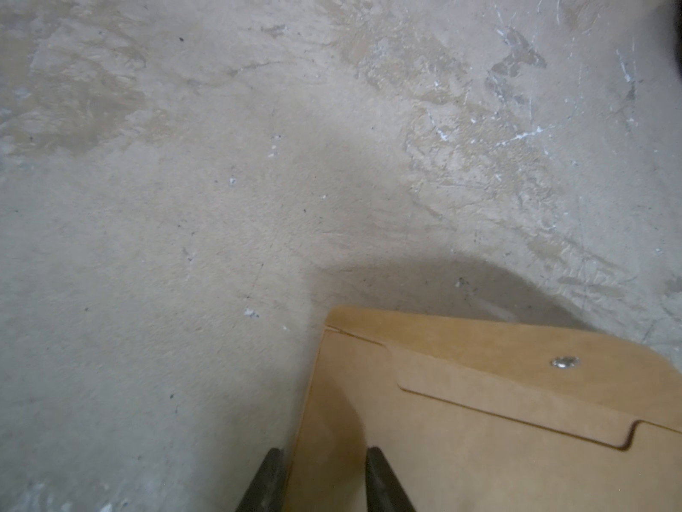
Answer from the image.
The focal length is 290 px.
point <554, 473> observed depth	12.2 centimeters.
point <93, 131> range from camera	11.3 centimeters.
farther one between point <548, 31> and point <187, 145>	Point <548, 31>.
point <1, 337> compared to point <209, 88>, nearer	Point <1, 337>.
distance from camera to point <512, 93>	17.1 centimeters.
